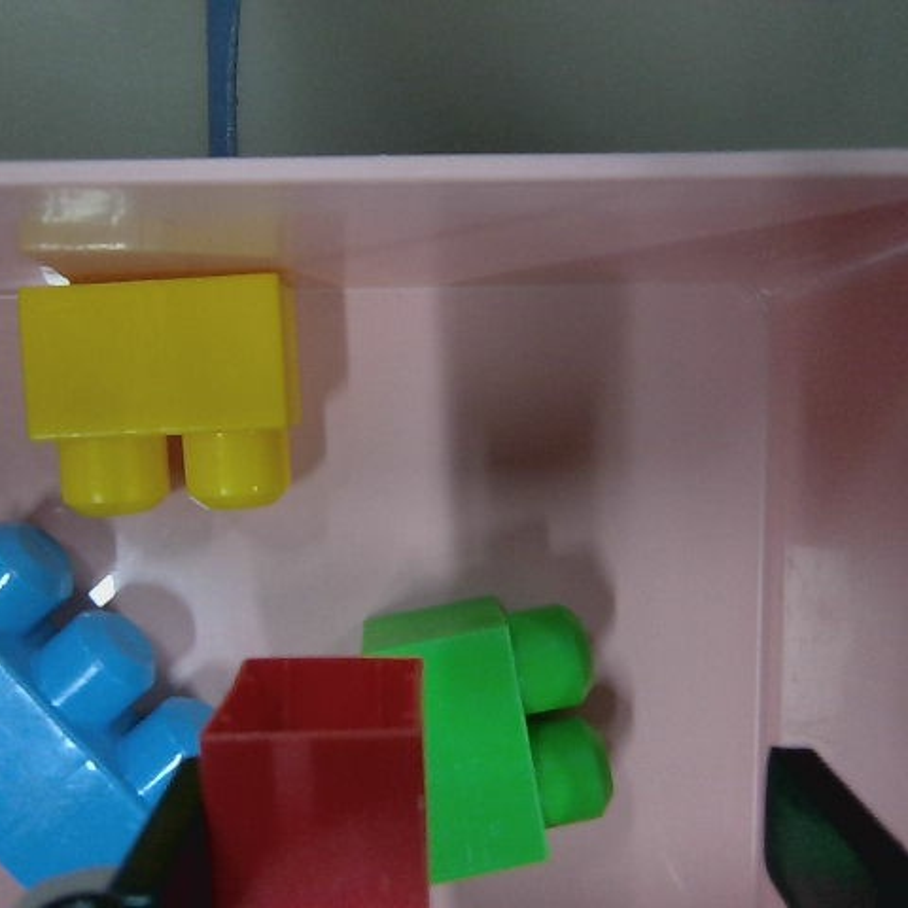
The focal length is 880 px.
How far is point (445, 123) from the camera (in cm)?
24.4
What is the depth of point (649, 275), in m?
0.24
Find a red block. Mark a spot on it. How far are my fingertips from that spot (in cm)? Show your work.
Where the fingertips would meet: pixel (492, 770), depth ≈ 16.0 cm
Red block: pixel (313, 748), depth ≈ 12.9 cm
Ahead = object depth - fingertip depth = 12.9 - 16.0 = -3.1 cm
Right of the fingertips ≈ -2.9 cm
Down from the fingertips ≈ -1.5 cm
Straight-line distance = sqrt(ahead^2 + right^2 + down^2) = sqrt((-3.1)^2 + (-2.9)^2 + (-1.5)^2) = 4.5 cm
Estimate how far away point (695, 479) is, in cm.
25.1
